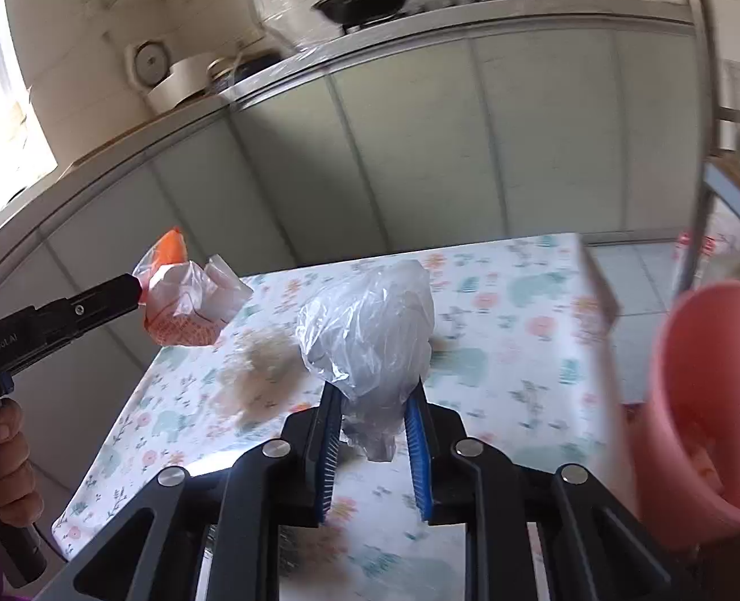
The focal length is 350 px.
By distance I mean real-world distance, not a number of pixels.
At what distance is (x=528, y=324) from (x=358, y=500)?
194 millimetres

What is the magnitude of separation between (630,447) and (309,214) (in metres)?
1.16

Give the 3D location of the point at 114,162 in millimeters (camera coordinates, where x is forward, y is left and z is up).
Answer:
(616, 603, 320)

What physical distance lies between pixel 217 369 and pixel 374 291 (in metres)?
0.32

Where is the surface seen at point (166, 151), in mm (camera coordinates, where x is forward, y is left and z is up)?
(772, 552, 401)

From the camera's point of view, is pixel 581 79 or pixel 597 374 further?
pixel 581 79

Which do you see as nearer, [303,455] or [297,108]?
[303,455]

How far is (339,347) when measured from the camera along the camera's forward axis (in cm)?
10.8

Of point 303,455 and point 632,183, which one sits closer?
point 303,455

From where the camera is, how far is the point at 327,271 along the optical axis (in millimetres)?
423

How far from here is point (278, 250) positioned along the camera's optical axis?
1.25 metres

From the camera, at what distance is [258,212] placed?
113.7 centimetres

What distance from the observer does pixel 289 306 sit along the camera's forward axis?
405mm

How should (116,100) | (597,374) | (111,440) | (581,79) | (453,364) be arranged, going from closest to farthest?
(597,374) → (453,364) → (111,440) → (581,79) → (116,100)

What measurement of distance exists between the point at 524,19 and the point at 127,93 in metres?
1.53

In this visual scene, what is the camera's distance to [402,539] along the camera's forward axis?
181 mm

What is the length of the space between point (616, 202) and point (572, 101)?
347 millimetres

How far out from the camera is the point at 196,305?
165mm

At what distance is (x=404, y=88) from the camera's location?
0.82 meters

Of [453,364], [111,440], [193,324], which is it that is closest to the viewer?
[193,324]

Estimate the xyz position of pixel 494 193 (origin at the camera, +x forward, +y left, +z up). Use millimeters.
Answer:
(963, -371, 317)

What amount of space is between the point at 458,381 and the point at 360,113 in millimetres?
877

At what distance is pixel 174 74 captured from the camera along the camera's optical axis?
993 millimetres
